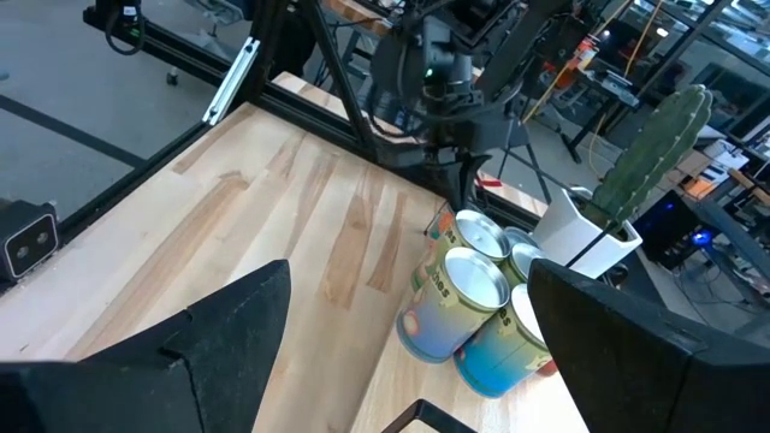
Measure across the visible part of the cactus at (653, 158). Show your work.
True size ≈ 5.7 cm
Edge pixels: (633, 142), (668, 170)
Size in the image = sqrt((668 - 633)^2 + (170 - 142)^2) = 45 px
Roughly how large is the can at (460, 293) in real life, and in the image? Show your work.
True size ≈ 11.5 cm
Edge pixels: (406, 347), (492, 262)
Size in the image = sqrt((492 - 406)^2 + (347 - 262)^2) = 121 px
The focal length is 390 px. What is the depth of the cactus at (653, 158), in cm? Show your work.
Distance = focal length * true size / size in the image = 390 * 5.7 / 45 = 49.4 cm
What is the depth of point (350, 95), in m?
0.635
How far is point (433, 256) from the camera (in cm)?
39.1
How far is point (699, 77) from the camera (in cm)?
400.8
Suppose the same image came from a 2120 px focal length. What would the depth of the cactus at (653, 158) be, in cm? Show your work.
Distance = focal length * true size / size in the image = 2120 * 5.7 / 45 = 268.5 cm
